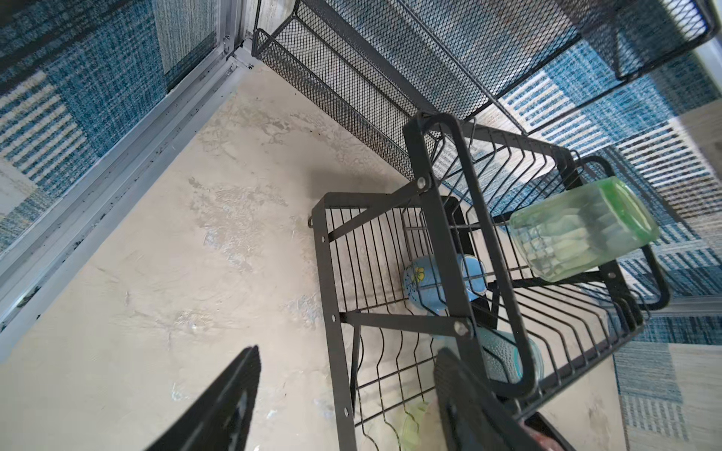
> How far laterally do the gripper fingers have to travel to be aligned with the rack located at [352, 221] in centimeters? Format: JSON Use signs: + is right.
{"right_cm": 0.3}
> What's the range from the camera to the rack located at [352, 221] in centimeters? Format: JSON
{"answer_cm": 28.2}
